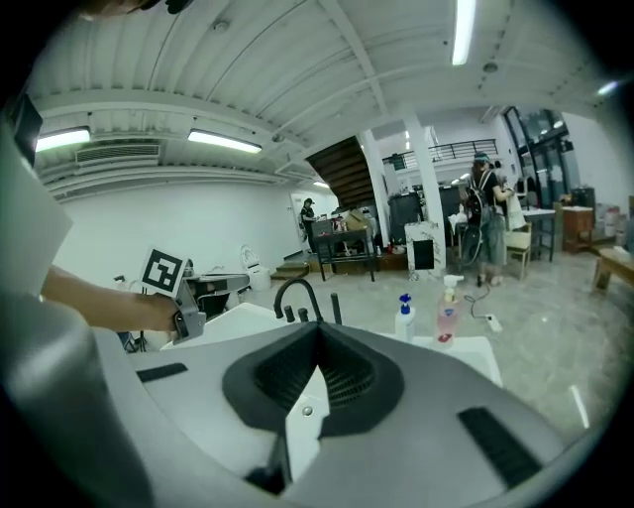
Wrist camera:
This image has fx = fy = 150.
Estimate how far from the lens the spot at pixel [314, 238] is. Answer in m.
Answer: 2.627 m
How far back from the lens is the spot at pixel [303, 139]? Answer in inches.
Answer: 102.8 in
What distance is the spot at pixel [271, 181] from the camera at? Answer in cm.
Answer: 361.6 cm
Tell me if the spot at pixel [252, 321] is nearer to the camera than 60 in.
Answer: yes
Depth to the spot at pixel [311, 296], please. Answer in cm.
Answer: 64.3 cm
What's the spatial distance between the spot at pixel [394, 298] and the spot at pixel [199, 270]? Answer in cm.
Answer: 318.7 cm
